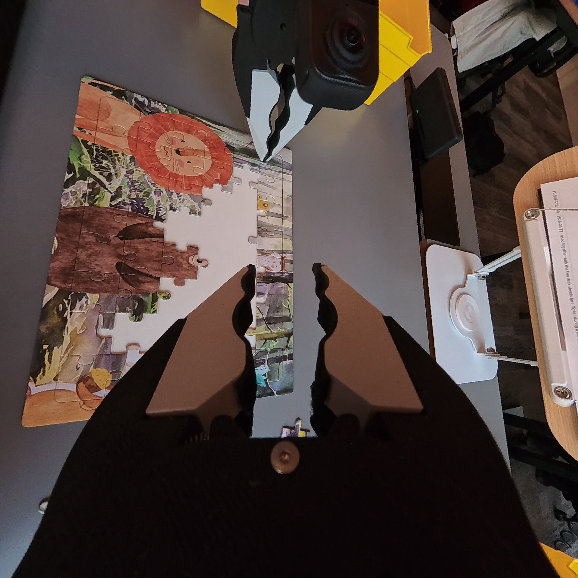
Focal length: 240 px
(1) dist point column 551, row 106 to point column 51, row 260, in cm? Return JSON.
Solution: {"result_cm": 519.7}
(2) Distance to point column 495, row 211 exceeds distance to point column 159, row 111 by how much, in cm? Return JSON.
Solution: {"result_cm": 181.6}
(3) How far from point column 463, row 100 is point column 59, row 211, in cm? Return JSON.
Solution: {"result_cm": 267.2}
